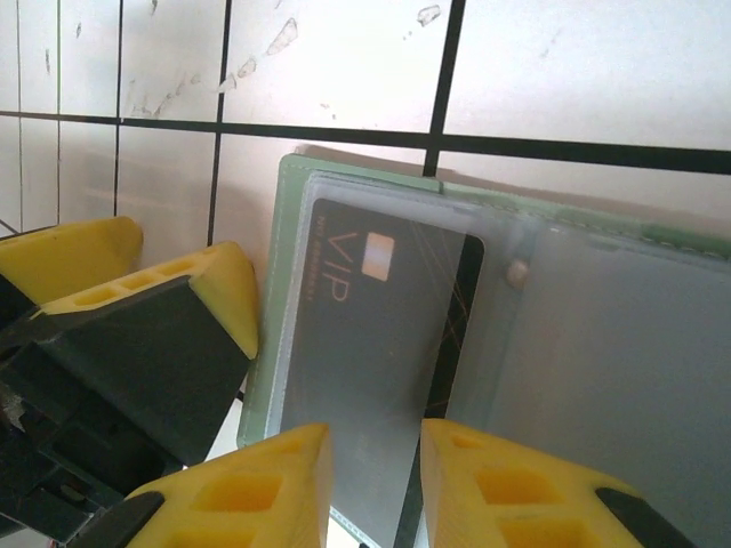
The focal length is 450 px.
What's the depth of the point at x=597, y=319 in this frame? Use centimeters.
8.9 centimeters.
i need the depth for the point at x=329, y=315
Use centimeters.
It's 13.6 centimeters away.
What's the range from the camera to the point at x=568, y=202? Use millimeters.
I'd estimate 92 millimeters.
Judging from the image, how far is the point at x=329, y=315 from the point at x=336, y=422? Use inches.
Roughly 1.3 inches.
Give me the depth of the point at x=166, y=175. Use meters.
Around 0.205 meters.
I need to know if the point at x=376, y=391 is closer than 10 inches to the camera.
Yep
